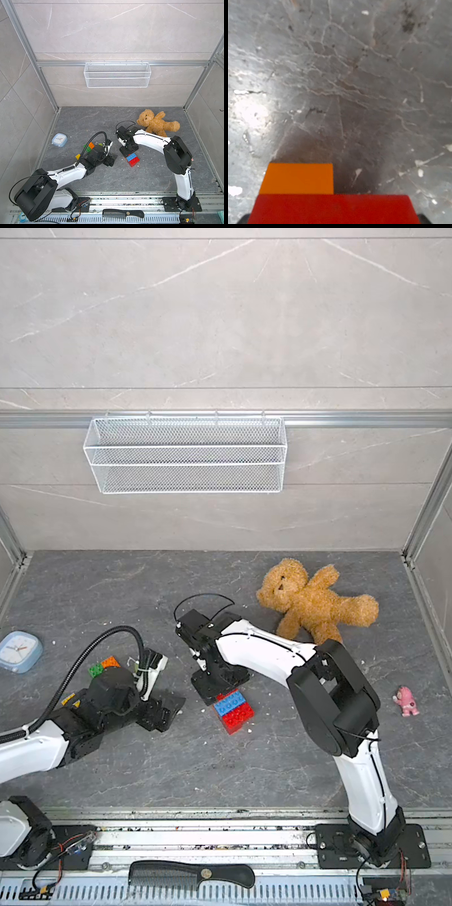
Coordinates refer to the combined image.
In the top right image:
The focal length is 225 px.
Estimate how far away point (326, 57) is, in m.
0.092
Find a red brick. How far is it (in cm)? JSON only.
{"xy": [332, 218], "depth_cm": 8.3}
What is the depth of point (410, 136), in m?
0.107
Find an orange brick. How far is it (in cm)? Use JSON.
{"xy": [297, 178], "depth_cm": 10.3}
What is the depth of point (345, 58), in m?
0.092
